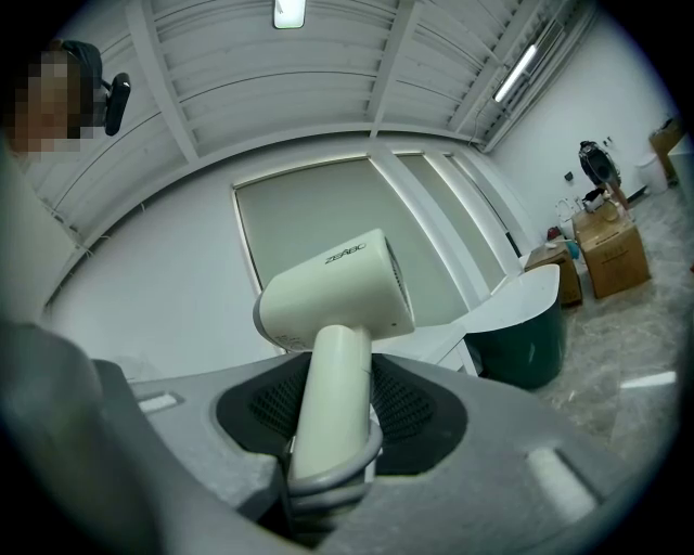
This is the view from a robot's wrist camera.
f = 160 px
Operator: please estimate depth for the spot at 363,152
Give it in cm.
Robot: About 160 cm.
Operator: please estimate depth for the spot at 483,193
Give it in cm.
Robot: About 180 cm.
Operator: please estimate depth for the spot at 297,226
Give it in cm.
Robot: About 129 cm.
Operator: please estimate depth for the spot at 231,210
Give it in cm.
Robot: About 108 cm.
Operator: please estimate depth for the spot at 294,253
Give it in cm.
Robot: About 122 cm.
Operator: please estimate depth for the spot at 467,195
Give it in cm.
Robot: About 163 cm.
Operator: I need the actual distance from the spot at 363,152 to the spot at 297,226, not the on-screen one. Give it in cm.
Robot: About 120 cm.
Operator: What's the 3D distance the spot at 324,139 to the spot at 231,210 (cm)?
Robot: About 123 cm.
